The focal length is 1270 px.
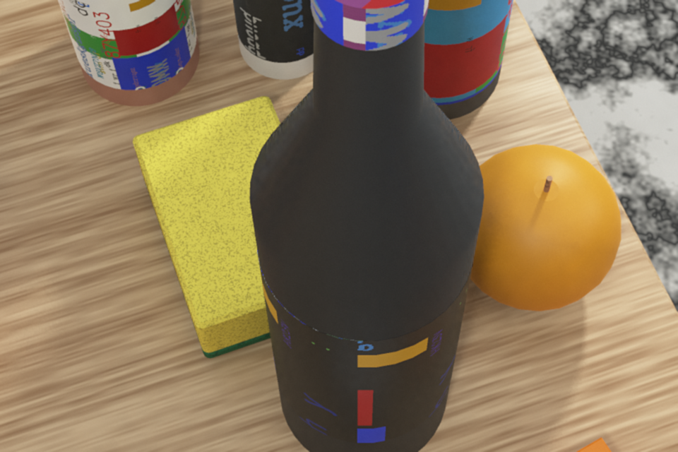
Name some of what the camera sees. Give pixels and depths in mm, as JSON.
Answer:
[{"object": "bottle", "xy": [366, 236], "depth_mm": 377}]

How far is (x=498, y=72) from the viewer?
0.637 m

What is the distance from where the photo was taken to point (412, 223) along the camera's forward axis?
37.8cm

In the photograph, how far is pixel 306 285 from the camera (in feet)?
1.305

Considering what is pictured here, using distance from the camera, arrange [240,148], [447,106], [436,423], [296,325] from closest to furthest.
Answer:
1. [296,325]
2. [436,423]
3. [240,148]
4. [447,106]

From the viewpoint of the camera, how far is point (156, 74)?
2.058 feet

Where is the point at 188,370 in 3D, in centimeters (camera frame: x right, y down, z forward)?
(-6.9, 6.6, 58.0)

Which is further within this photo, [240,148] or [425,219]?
[240,148]

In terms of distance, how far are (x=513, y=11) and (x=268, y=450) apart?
27.0 centimetres

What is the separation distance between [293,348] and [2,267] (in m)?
0.208

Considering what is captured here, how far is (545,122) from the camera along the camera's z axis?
640 mm

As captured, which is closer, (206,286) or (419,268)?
(419,268)

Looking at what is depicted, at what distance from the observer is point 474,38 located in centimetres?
58.3

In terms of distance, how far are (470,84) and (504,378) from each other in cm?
14.5

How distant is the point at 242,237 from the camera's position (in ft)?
1.866

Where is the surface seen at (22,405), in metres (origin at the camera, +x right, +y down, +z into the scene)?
(-0.143, 0.081, 0.574)

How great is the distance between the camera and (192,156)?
0.589 meters

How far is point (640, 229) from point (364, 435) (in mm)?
923
